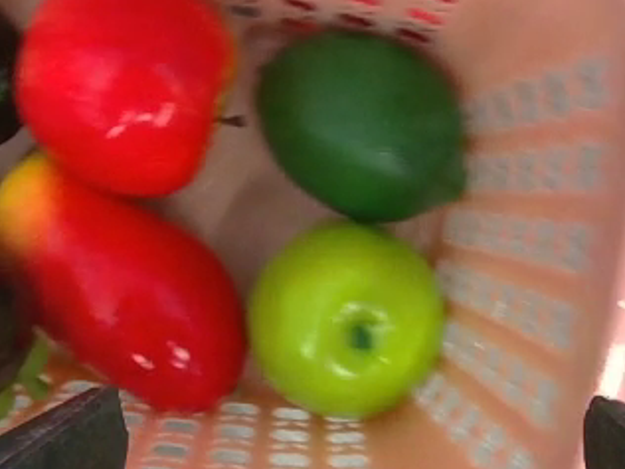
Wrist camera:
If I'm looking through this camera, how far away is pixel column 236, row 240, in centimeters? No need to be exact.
34 centimeters.

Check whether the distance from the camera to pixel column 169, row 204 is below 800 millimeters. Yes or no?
Yes.

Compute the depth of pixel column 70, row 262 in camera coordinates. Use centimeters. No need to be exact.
29 centimeters.

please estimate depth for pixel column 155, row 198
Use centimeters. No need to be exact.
33 centimeters.

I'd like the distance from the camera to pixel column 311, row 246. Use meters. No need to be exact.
0.29 meters.

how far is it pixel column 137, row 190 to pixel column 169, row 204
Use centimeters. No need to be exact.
4 centimeters.

